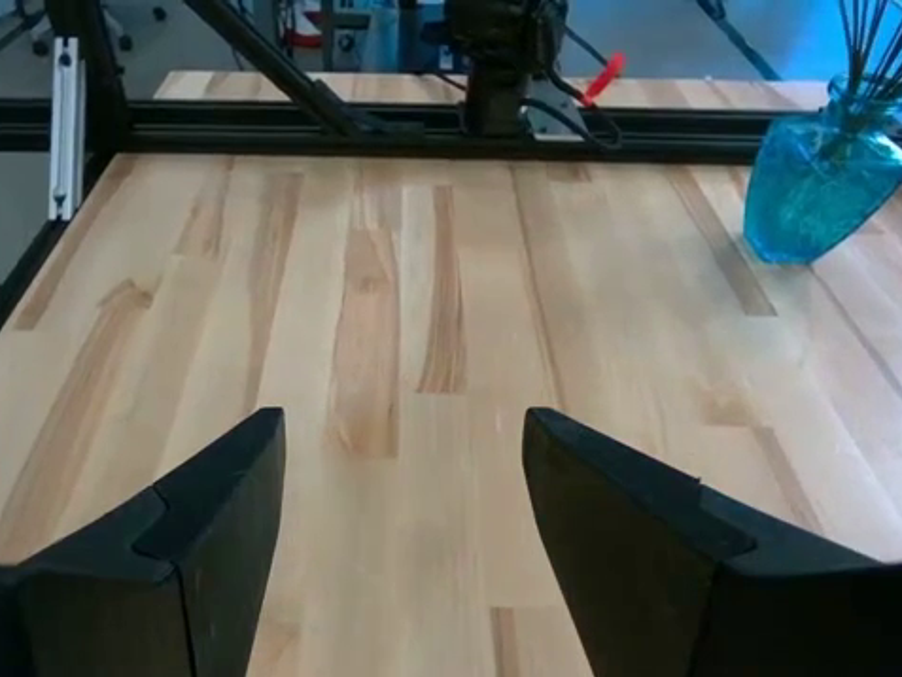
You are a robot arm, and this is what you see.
To bring the fingertips to the teal vase @ x=832, y=169, the gripper must move 30.2 centimetres to the right, 1.6 centimetres up and 32.1 centimetres forward.
